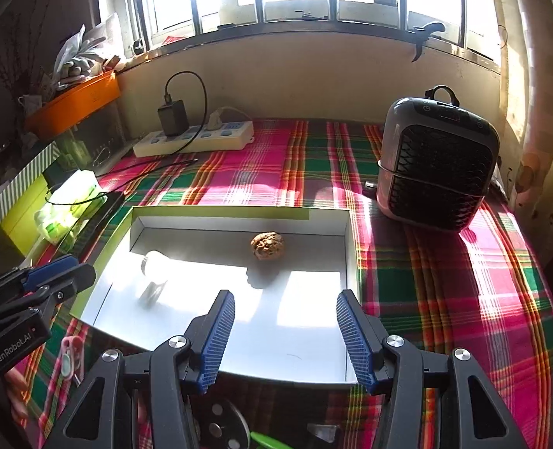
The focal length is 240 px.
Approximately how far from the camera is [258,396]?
0.134m

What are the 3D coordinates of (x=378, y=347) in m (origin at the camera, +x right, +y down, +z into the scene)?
(0.035, 0.042, 0.069)

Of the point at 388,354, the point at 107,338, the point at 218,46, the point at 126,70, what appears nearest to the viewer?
the point at 388,354

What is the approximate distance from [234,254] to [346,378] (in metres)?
0.149

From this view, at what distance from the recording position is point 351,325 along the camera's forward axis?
0.289 feet

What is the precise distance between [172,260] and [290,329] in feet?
0.447

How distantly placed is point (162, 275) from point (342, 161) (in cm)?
28.4

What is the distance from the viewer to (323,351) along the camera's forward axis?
0.154 meters

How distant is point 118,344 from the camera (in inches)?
6.38

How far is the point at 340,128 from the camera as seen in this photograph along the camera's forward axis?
0.430 m

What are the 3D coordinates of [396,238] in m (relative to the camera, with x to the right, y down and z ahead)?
(0.122, 0.014, 0.223)

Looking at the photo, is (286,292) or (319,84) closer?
(286,292)

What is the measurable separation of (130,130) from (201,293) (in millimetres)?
564

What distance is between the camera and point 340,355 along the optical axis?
150 mm

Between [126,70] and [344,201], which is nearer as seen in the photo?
[344,201]

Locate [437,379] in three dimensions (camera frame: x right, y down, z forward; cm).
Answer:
(5.5, 5.3, 5.5)

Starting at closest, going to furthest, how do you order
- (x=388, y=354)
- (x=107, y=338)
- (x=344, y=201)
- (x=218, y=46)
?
1. (x=388, y=354)
2. (x=107, y=338)
3. (x=344, y=201)
4. (x=218, y=46)

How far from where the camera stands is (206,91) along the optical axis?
1.499ft

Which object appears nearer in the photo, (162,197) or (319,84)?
(162,197)

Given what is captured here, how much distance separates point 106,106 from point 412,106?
0.613m

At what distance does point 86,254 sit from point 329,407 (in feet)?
1.081

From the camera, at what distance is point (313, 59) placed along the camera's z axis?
38.1 cm

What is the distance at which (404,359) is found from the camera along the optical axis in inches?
2.40
